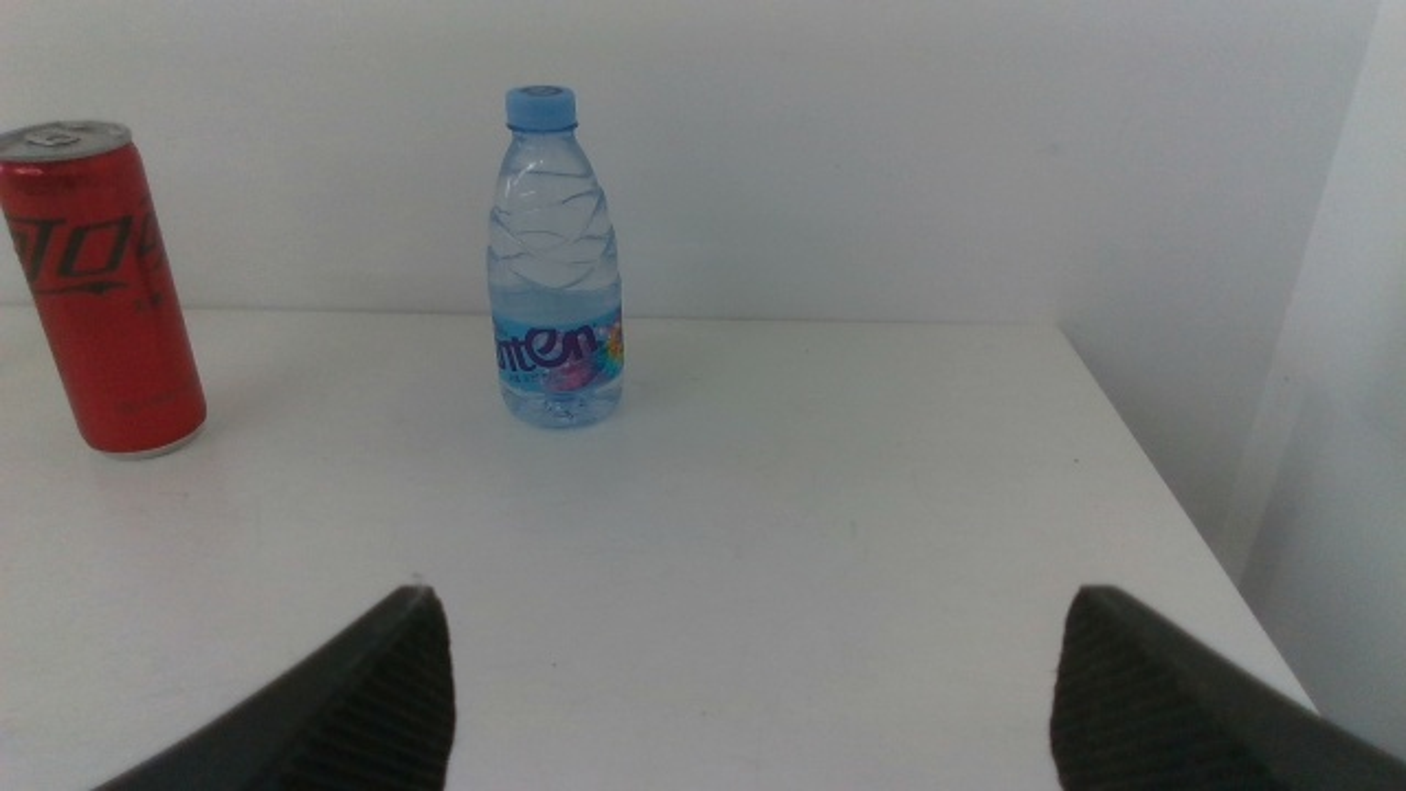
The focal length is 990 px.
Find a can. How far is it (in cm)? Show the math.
Position in the image: (102, 284)
Endpoints: (54, 121), (143, 454)
Size in the image = sqrt((143 - 54)^2 + (454 - 121)^2) = 345 px
Real size ≈ 15.9 cm
Depth = focal length * real size / size in the image = 990 * 15.9 / 345 = 45.6 cm
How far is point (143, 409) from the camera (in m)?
0.48
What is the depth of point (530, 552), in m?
0.43
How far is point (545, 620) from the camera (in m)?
0.39
